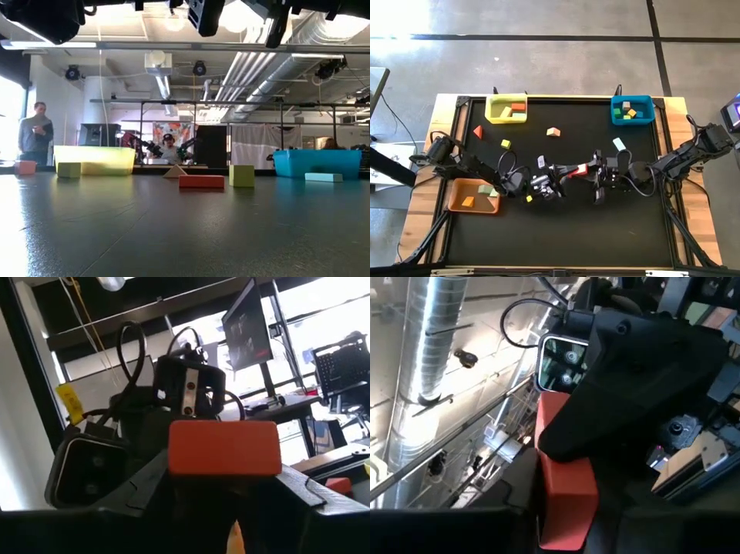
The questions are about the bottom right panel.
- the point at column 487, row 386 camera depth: 15.3 feet
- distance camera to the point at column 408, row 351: 8.6 feet
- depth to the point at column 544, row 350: 0.6 feet
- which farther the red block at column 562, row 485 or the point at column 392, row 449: the point at column 392, row 449
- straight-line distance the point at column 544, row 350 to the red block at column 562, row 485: 0.4 feet
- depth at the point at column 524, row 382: 17.3 feet
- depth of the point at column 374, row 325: 7.7 feet
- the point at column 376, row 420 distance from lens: 9.7 feet
